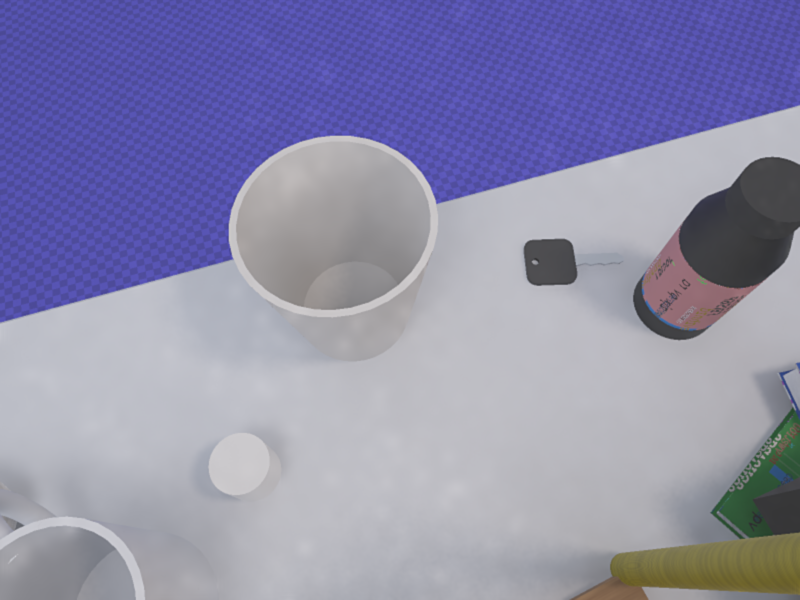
The camera is separated from the cap at 244,467 by 0.28 m.
Of the point at 435,176 and the point at 302,266, the more distant from the viewpoint is the point at 435,176.
In camera coordinates, the bottle at 722,251 has a depth of 0.26 m.
Of the point at 302,237 and the point at 431,194, the camera is farther from the point at 302,237.
Looking through the camera, the key at 559,261 is about 0.35 m away.
